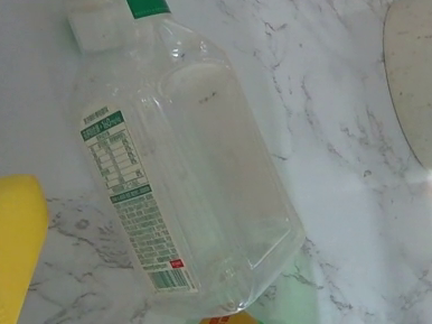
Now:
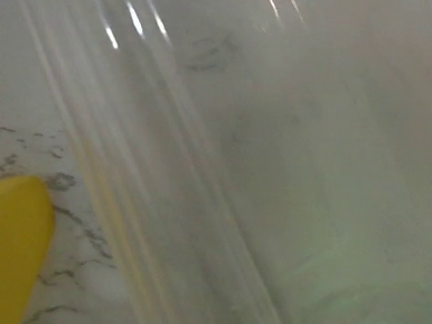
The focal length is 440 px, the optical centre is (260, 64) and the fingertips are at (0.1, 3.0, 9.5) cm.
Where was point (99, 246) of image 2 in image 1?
[102, 256]
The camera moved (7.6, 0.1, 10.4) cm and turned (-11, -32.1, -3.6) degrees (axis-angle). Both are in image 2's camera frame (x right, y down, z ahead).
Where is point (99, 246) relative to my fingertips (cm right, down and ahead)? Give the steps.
Same point in image 1: (102, 256)
Lens distortion: small
With the camera's turn undone = (102, 256) rotated by (11, 32.1, 3.6) degrees = (350, 153)
Shift in x = 350 − 99 = 251 px
Pixels from centre = 350 − 260 = 90 px
Depth = (focal length × move right − pixels from centre × move ahead) / shift = (440 × 7.6 − 90 × 10.4) / 251 = (3344 − 936) / 251 = 2408 / 251 = 9.6 cm
Right of the camera = (x − centre x) × depth / focal length = (99 − 260) × 9.6 / 440 = -3.5 cm
Down from the camera = (y − centre y) × depth / focal length = (246 − 64) × 9.6 / 440 = 4.0 cm
From the fingertips = (right, down, depth) − fingertips = (-3.5, 4.0, 9.6) − (0.1, 3.0, 9.5) = (-3.6, 1.0, 0.1) cm
Between the fingers? maybe
